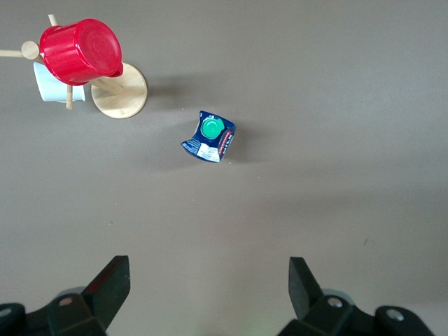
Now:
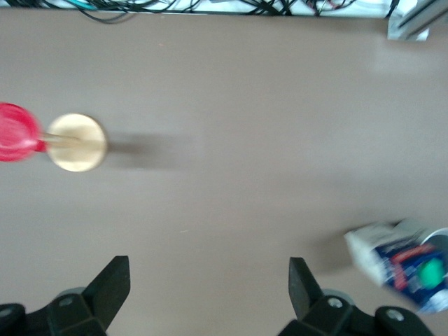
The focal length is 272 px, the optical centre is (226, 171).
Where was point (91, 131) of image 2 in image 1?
[132, 78]
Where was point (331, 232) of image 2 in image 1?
[361, 150]
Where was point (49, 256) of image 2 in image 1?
[104, 201]
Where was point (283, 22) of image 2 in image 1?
out of view
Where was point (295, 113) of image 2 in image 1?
[320, 41]
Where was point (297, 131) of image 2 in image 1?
[324, 58]
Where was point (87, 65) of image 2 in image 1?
[118, 13]
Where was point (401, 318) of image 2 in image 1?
on the gripper
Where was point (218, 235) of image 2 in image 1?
[259, 163]
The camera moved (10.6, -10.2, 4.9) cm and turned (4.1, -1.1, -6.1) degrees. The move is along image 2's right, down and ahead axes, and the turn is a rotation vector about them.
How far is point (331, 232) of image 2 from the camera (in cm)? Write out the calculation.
Match in image 1: (361, 150)
Lens distortion: small
Without the rotation = (361, 150) rotated by (-4.1, 1.1, 6.1) degrees = (368, 184)
Shift in y = 184 - 232 = -48 px
Pixels from centre = 184 - 171 = 13 px
Depth = (focal length × move down - pixels from centre × move ahead) / shift = (272 × (-10.2) - 13 × 4.9) / (-48) = (-2774.4 - 63.7) / (-48) = -2838.1 / (-48) = 59.1 cm
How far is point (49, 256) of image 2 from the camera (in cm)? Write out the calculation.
Match in image 1: (104, 201)
Lens distortion: small
Without the rotation = (104, 201) rotated by (-4.1, 1.1, 6.1) degrees = (106, 208)
Shift in x = 106 - 49 = 57 px
Pixels from centre = 106 - 226 = -120 px
Depth = (focal length × move right - pixels from centre × move ahead) / shift = (272 × 10.6 - (-120) × 4.9) / 57 = (2883.2 - (-588)) / 57 = 3471.2 / 57 = 60.9 cm
